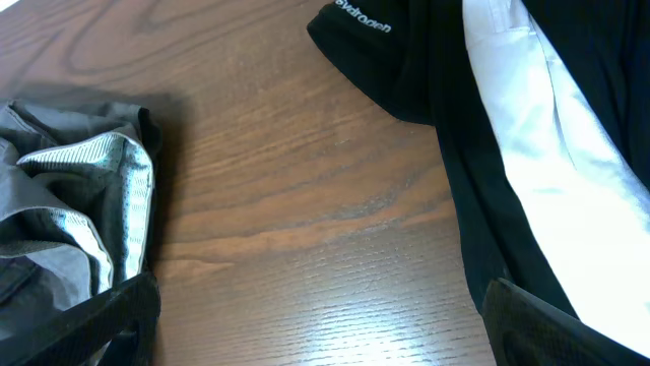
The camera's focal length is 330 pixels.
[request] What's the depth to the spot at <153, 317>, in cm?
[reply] 9.3cm
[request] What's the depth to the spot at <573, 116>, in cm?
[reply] 18.5cm
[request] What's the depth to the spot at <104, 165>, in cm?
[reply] 28.5cm
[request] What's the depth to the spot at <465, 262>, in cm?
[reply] 21.0cm
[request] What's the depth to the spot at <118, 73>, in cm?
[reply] 32.5cm
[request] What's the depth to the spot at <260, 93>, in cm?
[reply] 27.4cm
